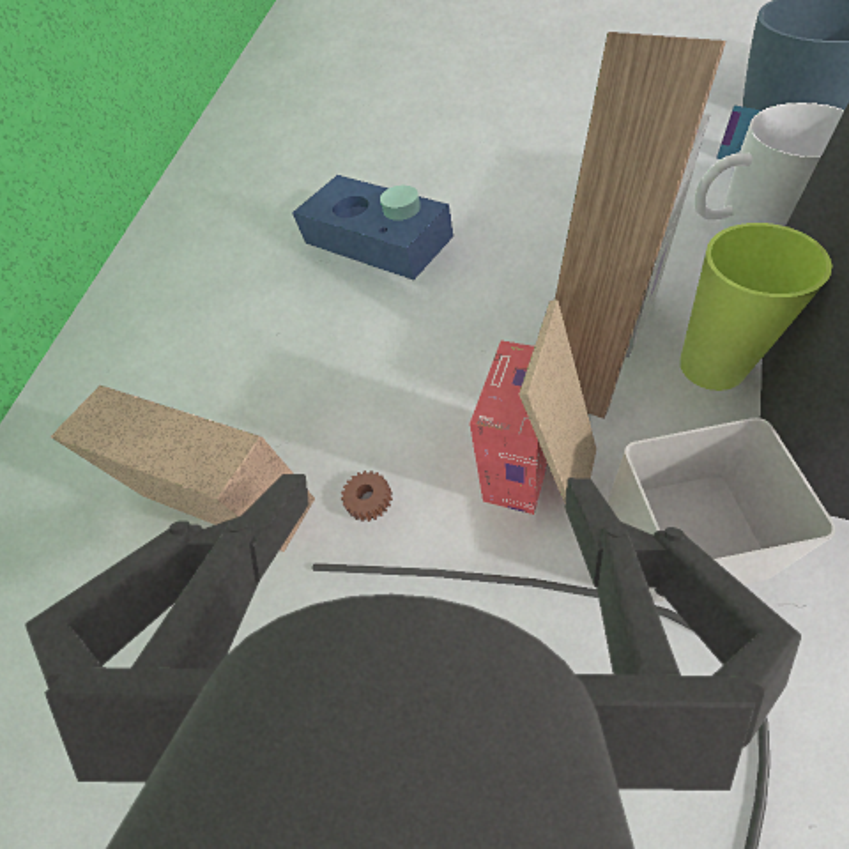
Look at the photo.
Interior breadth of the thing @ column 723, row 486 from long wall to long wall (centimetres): 7
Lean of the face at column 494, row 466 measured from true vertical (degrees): 0
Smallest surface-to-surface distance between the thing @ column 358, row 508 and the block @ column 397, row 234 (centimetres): 22
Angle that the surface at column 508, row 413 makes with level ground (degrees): 0
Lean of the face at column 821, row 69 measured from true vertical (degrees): 8
